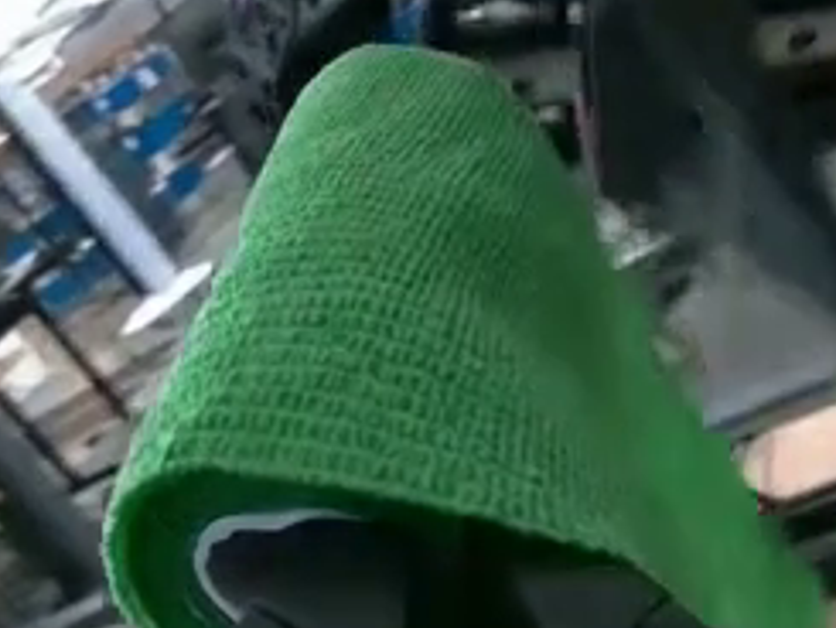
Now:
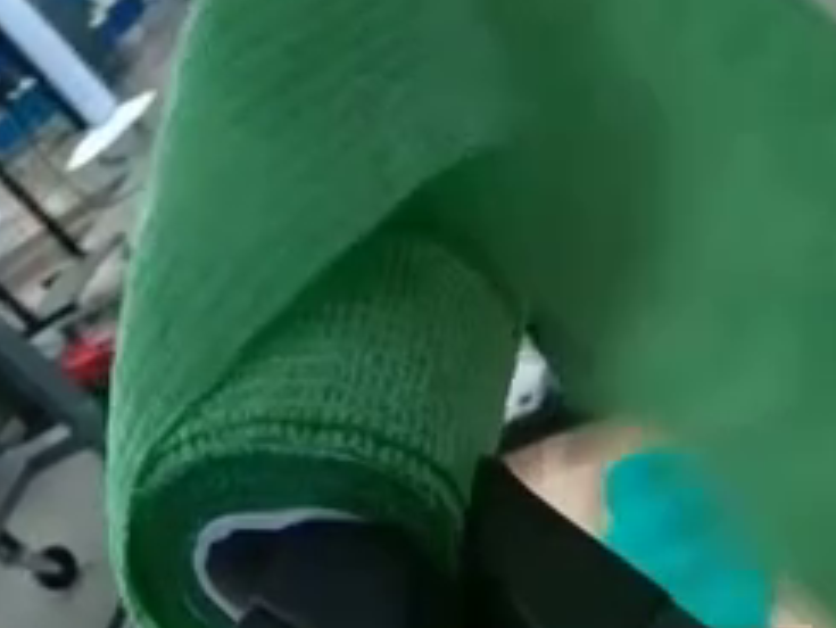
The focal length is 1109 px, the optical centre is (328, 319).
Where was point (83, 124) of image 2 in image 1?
[140, 288]
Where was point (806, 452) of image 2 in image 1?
out of view
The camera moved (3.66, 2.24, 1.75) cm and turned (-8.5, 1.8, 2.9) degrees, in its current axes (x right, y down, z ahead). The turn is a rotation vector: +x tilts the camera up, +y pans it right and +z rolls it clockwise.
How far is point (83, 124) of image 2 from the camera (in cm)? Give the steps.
Match in image 1: (140, 288)
Lens distortion: small
Corrected for the turn = (140, 288) rotated by (8.5, -1.8, -2.9) degrees = (95, 132)
Disparity in x = 95 − 83 = 12 px
Pixels from centre = 95 − 328 = -233 px
Depth = (focal length × move right − pixels from centre × move ahead) ÷ disparity = (1109 × 3.66 − (-233) × 1.75) ÷ 12 = (4058.94 − (-407.75)) ÷ 12 = 4466.69 ÷ 12 = 372.2 cm
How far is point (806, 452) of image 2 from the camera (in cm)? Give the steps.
Match in image 1: out of view, so can't triangulate
Estimated depth ≈ 13.4 cm
